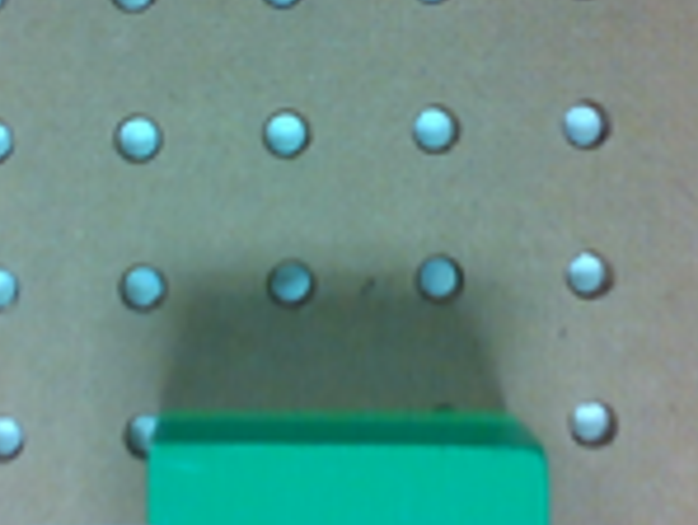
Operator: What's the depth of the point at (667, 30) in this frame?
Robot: Around 24.6 cm.
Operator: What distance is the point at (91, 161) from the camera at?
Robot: I'd estimate 24.1 cm.
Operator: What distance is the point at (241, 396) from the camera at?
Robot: Close to 24.6 cm.
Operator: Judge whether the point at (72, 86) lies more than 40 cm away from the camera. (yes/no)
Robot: No.
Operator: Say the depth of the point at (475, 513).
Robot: The point at (475, 513) sits about 21.9 cm away.
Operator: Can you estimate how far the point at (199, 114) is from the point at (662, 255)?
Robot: Just about 8.2 cm.
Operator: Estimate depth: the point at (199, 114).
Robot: The depth is 24.1 cm.
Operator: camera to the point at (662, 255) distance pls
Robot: About 24.9 cm.
